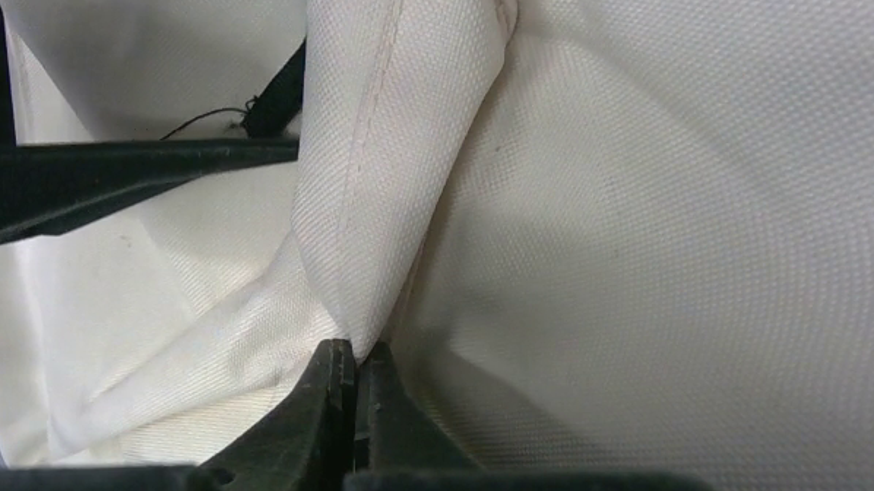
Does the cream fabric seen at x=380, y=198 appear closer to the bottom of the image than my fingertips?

No.

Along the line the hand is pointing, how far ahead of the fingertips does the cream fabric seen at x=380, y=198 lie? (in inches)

0.2 in in the pointing direction.

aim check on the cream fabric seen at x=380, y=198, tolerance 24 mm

No.

